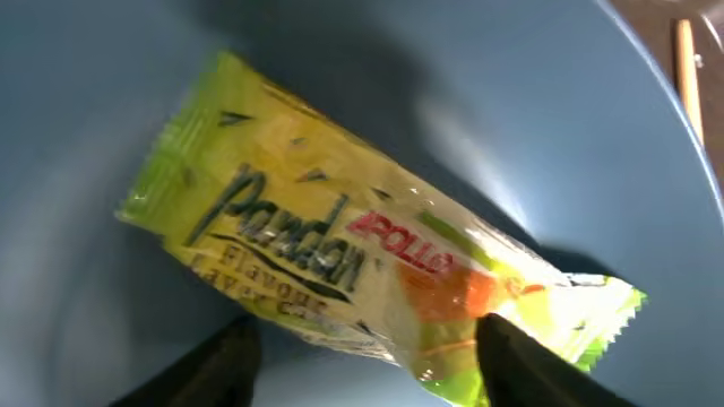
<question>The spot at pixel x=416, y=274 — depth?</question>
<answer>3.6 inches</answer>
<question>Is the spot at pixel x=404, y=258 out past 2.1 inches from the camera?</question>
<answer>yes</answer>
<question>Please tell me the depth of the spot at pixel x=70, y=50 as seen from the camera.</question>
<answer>2.6 inches</answer>
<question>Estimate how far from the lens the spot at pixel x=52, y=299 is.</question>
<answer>3.3 inches</answer>
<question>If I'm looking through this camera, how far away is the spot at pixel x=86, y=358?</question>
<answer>3.4 inches</answer>
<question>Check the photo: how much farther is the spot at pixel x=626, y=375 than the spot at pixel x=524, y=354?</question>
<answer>1.2 inches</answer>
